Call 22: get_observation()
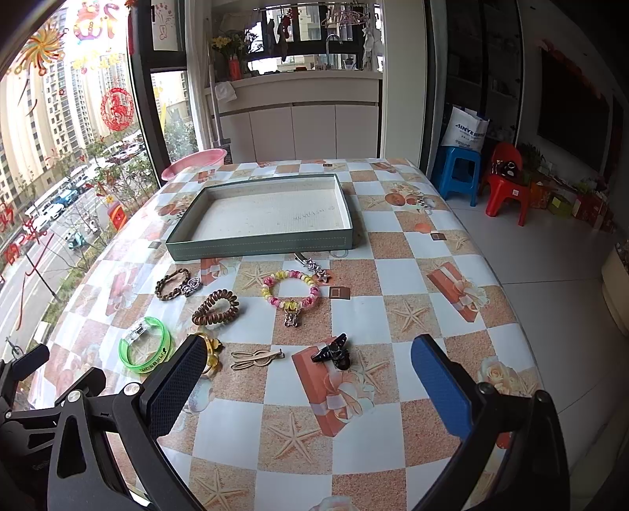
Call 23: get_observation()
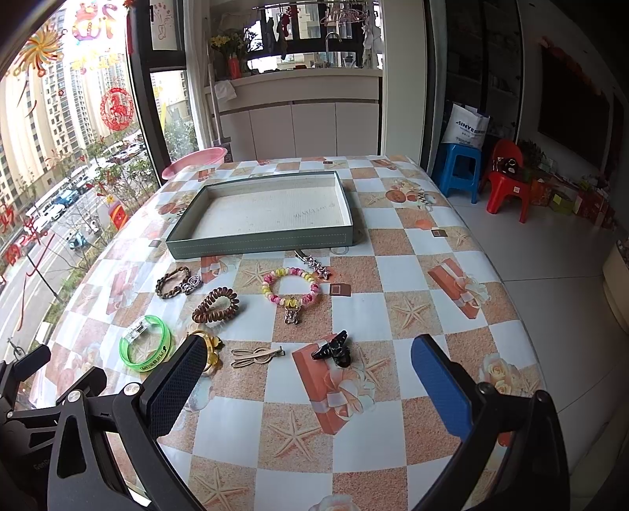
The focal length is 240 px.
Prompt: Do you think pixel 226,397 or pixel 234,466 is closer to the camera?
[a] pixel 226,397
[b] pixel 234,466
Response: b

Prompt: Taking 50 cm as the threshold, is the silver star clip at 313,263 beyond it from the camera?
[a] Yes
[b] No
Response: b

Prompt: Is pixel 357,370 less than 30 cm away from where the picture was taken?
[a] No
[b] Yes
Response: b

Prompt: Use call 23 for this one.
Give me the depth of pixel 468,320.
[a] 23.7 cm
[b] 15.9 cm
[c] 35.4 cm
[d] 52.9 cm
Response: a

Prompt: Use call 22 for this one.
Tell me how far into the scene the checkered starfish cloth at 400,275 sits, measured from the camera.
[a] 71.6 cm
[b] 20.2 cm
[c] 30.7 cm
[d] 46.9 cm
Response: c

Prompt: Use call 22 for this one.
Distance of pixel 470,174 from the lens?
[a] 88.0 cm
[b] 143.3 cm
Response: b

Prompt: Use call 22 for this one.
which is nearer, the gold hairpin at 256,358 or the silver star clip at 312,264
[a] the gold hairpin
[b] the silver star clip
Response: a

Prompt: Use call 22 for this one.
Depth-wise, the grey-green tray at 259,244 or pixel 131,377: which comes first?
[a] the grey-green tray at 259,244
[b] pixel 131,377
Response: b

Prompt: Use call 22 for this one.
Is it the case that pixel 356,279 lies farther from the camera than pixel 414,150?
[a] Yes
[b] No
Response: b

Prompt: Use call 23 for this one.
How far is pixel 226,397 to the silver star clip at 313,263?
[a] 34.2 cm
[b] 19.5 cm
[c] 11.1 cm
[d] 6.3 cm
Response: b

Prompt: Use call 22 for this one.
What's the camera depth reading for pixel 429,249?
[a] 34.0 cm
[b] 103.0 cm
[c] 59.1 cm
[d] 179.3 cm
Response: a

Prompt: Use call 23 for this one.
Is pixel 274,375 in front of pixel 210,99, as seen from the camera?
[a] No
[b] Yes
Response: b

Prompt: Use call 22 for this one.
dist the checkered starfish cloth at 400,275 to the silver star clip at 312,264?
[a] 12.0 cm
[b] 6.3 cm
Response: a

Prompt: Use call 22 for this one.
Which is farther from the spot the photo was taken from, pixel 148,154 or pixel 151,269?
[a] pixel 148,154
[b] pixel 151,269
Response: a

